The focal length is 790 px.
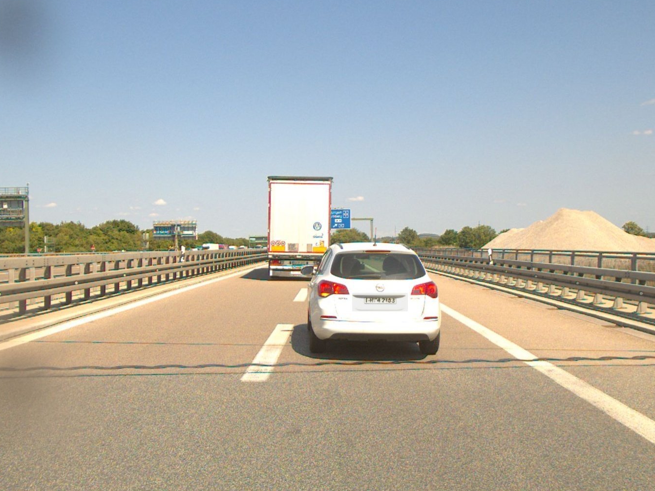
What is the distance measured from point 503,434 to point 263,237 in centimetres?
2521

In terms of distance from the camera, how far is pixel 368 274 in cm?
949

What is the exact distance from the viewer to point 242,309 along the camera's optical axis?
17.7 meters

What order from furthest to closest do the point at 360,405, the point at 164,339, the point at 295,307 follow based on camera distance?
1. the point at 295,307
2. the point at 164,339
3. the point at 360,405

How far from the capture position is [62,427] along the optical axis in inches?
253

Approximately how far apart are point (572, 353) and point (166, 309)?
9.54m

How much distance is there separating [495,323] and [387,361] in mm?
5469

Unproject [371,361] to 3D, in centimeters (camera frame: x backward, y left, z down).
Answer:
(-980, -54, 137)

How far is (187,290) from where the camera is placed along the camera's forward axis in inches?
955

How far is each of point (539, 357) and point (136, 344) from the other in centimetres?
572

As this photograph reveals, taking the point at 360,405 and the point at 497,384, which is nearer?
the point at 360,405

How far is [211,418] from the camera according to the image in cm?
679

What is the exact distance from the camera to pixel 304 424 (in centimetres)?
673

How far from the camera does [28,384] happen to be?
8.19 meters

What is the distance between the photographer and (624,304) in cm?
1772

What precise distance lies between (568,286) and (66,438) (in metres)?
17.8

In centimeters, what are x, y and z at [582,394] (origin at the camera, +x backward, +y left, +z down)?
(-803, -256, 143)

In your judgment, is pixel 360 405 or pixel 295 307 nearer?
pixel 360 405

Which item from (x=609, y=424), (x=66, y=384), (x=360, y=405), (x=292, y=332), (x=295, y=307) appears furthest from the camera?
(x=295, y=307)

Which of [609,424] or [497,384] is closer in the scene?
[609,424]

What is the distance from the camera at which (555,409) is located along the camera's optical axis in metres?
7.32

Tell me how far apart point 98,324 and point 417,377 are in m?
7.30

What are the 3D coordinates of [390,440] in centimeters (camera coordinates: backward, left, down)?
(-628, -50, 147)
